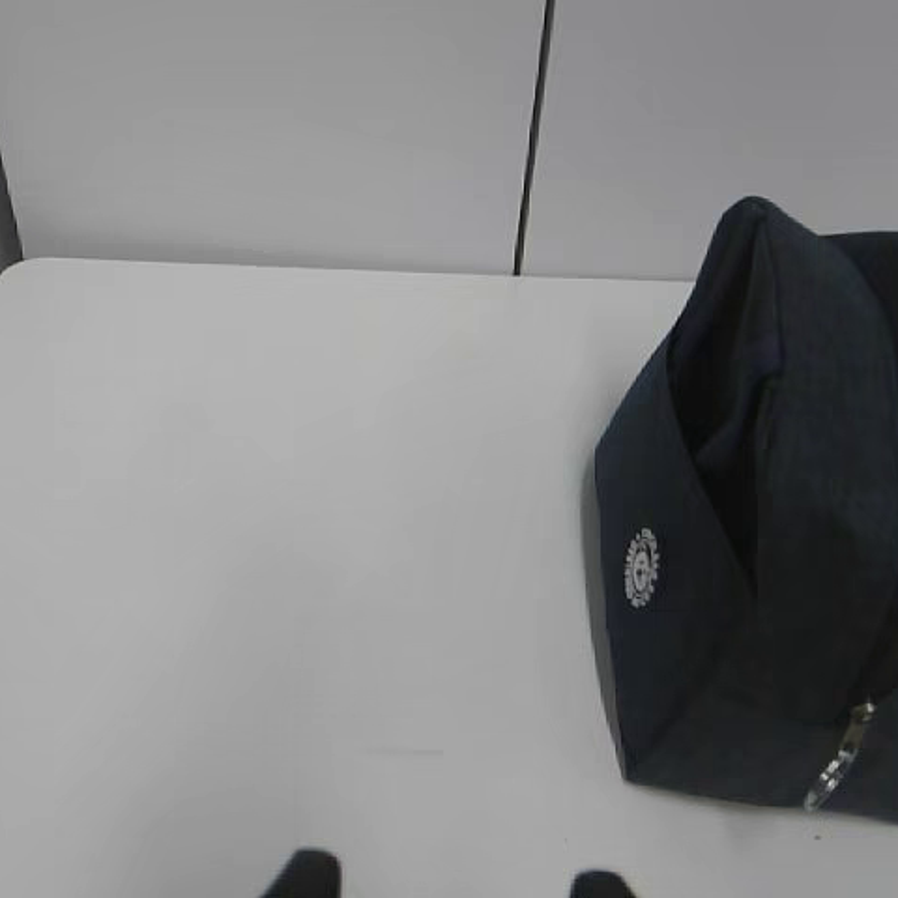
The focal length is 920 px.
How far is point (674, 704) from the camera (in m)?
0.357
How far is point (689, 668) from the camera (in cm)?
35.2
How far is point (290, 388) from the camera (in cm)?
55.4
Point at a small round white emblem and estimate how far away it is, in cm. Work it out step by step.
Pixel: (644, 547)
Edges: (642, 528), (642, 607)
Apparent span = 607 − 528 = 79 px
Actual span ≈ 3.4 cm
Distance = focal length × actual span ÷ apparent span = 920 × 3.4 ÷ 79 = 39.6 cm
